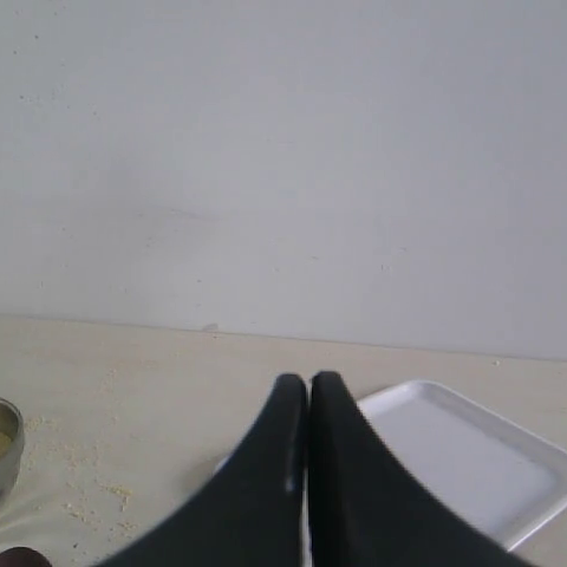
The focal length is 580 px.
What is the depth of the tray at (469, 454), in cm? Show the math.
True size ≈ 19.6 cm
Edge pixels: (381, 390), (558, 514)
Size in pixels = √((558 - 381)² + (514 - 390)²) = 216 px
Depth = focal length · true size / size in pixels = 580 · 19.6 / 216 = 52.6 cm
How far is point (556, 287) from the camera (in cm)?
65.3
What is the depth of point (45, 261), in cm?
73.9
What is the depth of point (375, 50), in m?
0.598
